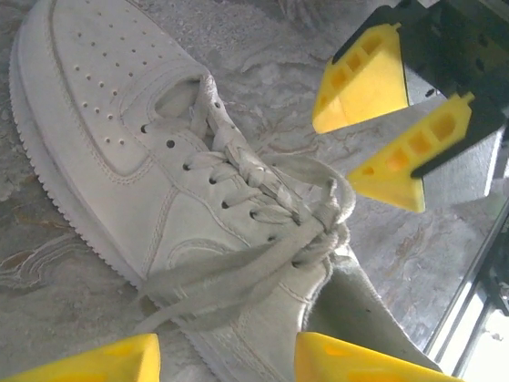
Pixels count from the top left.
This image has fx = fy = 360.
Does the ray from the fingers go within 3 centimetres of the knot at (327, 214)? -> No.
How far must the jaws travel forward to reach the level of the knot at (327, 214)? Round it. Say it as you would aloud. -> Six centimetres.
